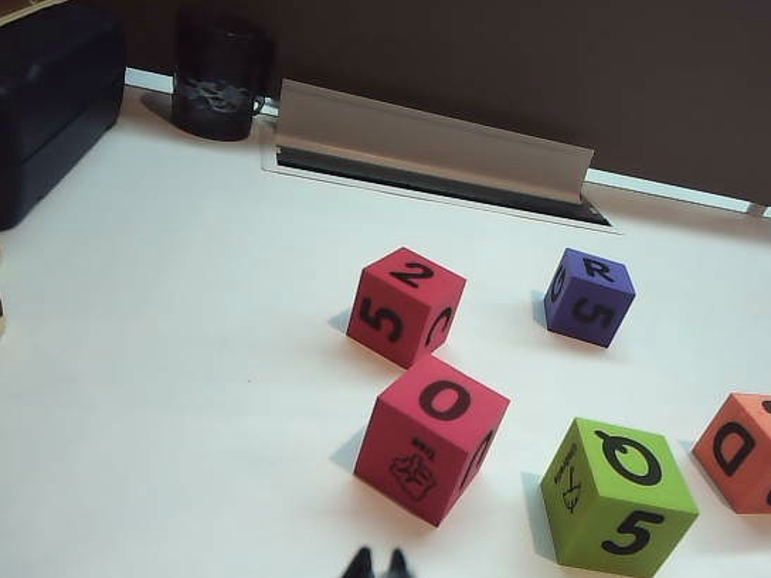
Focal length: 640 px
Tap the lime-green block at <620, 505> on its side nearest the red cube at <408, 296>. Does it scoot left or right as the camera sees it?
Answer: right
If the image is covered over from the bottom upward, is the lime-green block at <620, 505> hidden before the red cube at <408, 296>?
Answer: yes
Would nudging the lime-green block at <620, 505> a little to the right in the camera's view make the gap between the lime-green block at <620, 505> and the gripper larger or smaller?
Answer: larger
Which side of the orange block at <767, 455>, right or left in the camera view, faces away from the red cube at <408, 296>?
Answer: right
